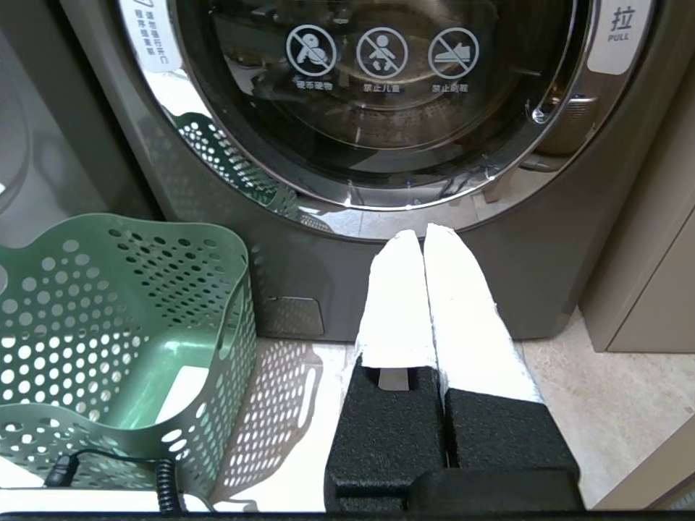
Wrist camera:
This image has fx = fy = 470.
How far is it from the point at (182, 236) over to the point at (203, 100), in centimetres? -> ~24.2 cm
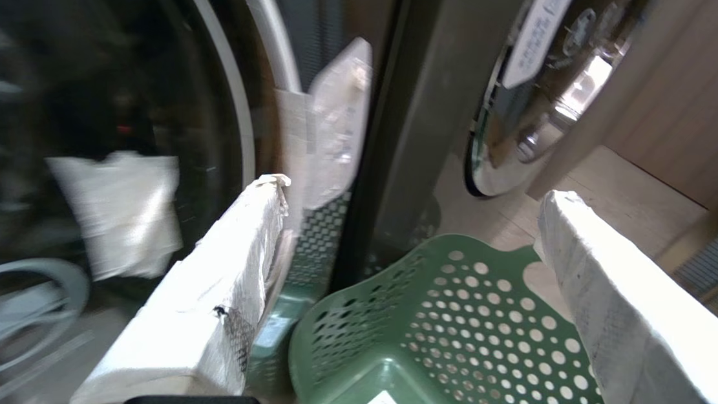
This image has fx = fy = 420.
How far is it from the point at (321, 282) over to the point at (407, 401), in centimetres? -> ~35.3 cm
